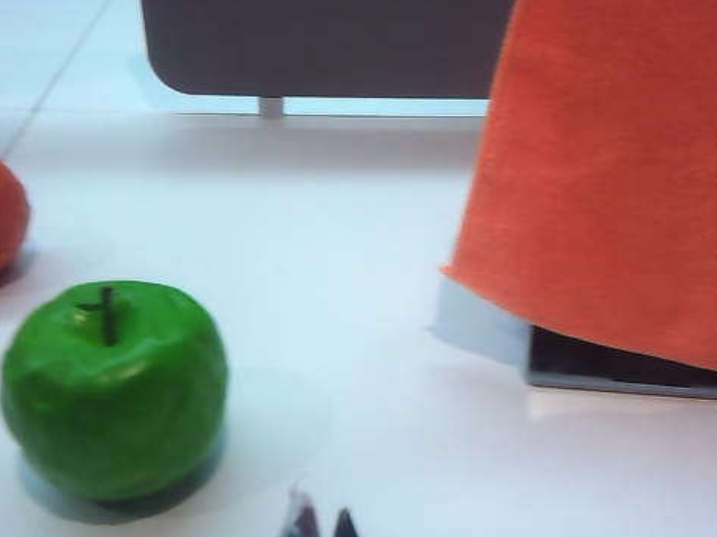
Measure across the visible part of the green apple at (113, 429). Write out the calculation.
Real span ≈ 8.8 cm
Endpoints: (113, 281), (113, 510)
Apparent span = 510 - 281 = 229 px
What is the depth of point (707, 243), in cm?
31.2
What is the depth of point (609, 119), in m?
0.30
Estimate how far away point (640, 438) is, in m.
0.31
